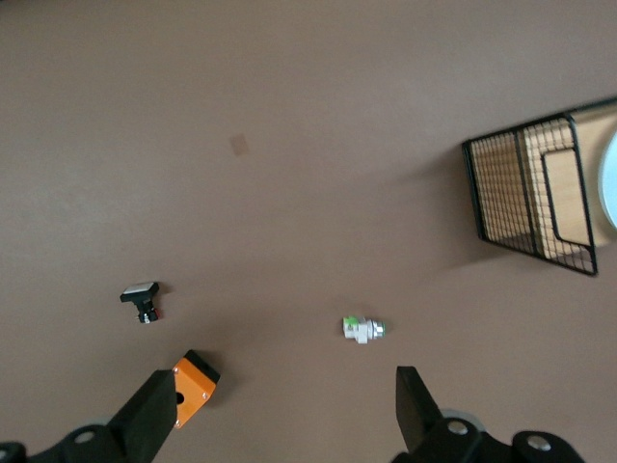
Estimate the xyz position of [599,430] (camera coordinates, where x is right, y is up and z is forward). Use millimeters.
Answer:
(492, -333, 636)

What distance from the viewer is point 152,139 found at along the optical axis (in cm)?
57.6

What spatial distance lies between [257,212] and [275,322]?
183mm

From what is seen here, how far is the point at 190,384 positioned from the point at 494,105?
2.054ft

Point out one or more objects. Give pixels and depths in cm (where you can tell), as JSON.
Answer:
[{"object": "orange box", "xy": [193, 387], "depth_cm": 56.7}, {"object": "plate", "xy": [611, 179]}]

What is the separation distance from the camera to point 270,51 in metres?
0.56

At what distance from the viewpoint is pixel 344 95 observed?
1.846 feet

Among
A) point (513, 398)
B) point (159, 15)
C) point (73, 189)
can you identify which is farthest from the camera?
point (513, 398)

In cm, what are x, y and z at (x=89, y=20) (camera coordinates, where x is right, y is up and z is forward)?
(-33.2, 32.1, 55.2)

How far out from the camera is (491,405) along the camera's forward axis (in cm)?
63.2

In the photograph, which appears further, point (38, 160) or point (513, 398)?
point (513, 398)

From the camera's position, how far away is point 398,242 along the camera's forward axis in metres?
0.59

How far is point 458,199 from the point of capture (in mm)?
583

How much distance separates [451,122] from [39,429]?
2.837ft

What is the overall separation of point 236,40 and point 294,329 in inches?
18.00

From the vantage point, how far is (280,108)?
56.7 centimetres

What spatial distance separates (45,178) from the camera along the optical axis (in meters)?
0.59
